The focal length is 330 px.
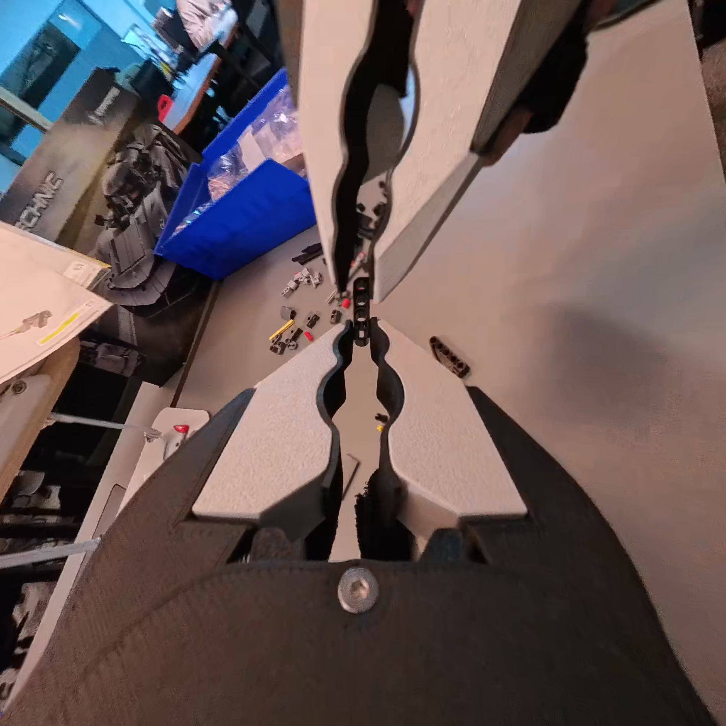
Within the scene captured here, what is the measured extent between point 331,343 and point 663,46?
33.8 centimetres

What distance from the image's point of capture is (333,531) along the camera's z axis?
9.96 inches

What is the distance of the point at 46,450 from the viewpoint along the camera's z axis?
0.975 m

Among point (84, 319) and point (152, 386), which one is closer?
point (84, 319)

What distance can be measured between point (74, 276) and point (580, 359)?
0.457 metres

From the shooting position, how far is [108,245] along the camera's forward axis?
0.468 meters

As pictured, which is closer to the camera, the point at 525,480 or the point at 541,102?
the point at 525,480

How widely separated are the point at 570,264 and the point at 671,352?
0.260 feet

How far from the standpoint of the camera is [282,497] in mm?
66

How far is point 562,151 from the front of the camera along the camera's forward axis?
256 mm

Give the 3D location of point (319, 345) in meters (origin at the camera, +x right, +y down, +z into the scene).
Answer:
(-0.015, -0.006, 0.113)

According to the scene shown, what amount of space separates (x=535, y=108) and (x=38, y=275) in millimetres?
447

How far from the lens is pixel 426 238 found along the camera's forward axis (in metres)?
0.118

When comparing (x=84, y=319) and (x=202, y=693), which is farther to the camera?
(x=84, y=319)

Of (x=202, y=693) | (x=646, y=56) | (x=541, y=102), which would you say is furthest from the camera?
(x=646, y=56)

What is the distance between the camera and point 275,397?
0.300ft

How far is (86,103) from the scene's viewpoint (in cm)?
47.3

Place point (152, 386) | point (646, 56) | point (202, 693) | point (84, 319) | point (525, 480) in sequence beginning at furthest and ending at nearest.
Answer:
point (152, 386)
point (84, 319)
point (646, 56)
point (525, 480)
point (202, 693)

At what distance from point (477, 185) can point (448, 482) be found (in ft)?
0.997

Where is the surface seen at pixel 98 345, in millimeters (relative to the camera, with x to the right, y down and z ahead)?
(-366, -24, 461)

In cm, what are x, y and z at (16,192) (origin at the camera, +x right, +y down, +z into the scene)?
(-41.7, -20.5, 39.8)

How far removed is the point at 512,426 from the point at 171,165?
692 millimetres

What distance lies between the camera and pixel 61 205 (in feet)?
1.416
